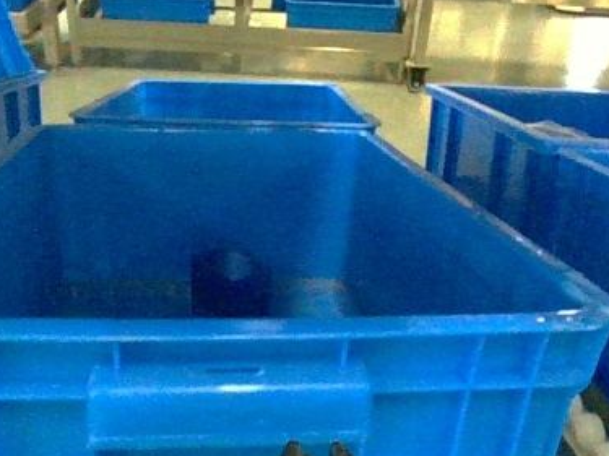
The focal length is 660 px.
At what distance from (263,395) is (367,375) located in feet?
0.131

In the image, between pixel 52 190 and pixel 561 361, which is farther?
pixel 52 190

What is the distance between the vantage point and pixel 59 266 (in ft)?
2.043

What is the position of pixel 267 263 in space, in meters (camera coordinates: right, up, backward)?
(-0.039, -0.037, -0.668)

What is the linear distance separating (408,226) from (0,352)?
336 millimetres

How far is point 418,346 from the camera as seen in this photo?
0.247m

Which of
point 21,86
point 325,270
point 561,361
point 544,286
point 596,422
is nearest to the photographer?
point 561,361

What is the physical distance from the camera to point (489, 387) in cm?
25.6

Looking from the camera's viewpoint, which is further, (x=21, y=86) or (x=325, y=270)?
(x=21, y=86)

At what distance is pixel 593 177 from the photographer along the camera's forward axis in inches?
21.77

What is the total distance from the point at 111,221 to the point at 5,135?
38.0 cm

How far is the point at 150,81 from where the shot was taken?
1.033m

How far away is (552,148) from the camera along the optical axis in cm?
63.1

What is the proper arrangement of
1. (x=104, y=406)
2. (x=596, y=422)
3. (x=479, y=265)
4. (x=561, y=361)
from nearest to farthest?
(x=104, y=406), (x=561, y=361), (x=479, y=265), (x=596, y=422)

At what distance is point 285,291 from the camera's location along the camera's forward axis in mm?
658

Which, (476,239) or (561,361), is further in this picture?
(476,239)

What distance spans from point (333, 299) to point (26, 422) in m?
0.435

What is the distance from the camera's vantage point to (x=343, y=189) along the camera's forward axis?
65.8 centimetres

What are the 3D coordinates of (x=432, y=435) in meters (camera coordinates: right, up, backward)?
(0.052, -0.085, -0.264)

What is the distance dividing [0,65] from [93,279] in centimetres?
41.6

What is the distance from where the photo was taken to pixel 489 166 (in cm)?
80.5

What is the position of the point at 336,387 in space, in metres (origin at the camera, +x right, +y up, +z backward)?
(0.011, -0.058, -0.234)

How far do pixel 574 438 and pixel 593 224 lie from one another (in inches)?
7.00
